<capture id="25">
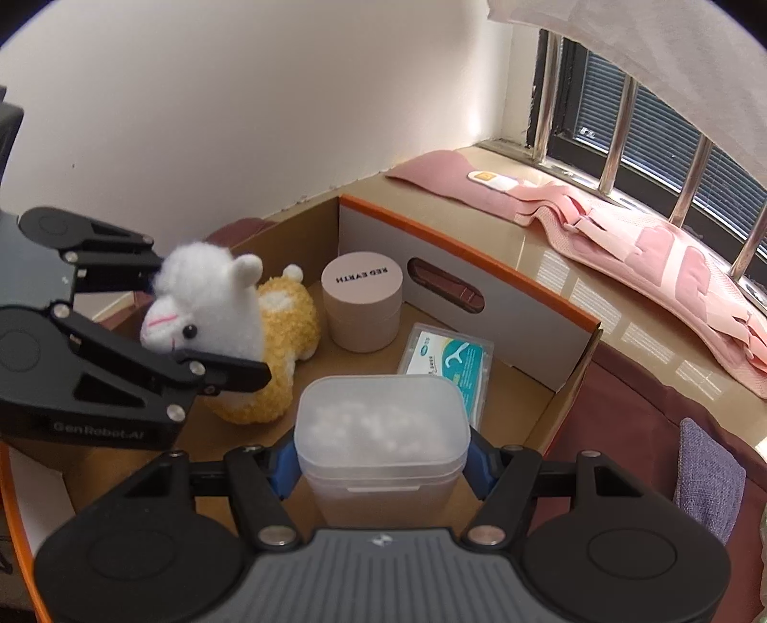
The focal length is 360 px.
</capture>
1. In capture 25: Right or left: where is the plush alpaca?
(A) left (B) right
(A)
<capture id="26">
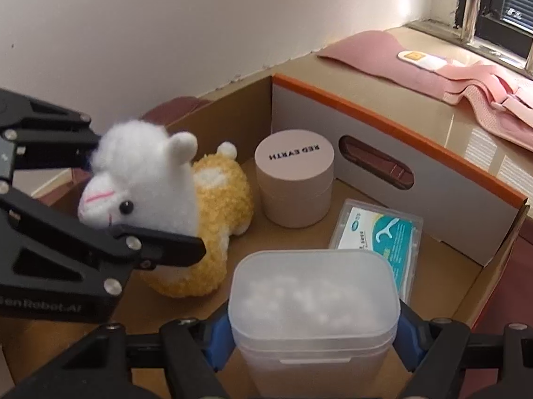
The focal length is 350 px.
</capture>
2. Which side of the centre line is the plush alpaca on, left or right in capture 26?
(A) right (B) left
(B)
